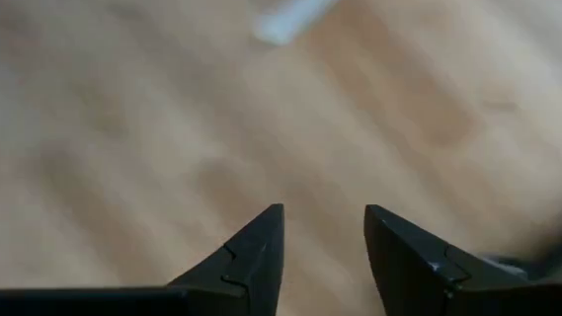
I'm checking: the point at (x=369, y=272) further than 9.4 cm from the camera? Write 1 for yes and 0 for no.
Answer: 1
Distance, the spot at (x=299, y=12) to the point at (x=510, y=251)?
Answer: 23 cm.
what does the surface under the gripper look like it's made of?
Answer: wood
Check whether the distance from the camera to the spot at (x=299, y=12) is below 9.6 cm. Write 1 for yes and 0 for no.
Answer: 0
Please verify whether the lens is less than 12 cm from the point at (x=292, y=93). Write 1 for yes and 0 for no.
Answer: 0
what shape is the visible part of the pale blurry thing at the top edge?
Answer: a narrow strip
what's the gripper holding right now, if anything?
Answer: nothing
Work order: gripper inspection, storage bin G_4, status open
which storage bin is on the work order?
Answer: The work order lists storage bin G_4.
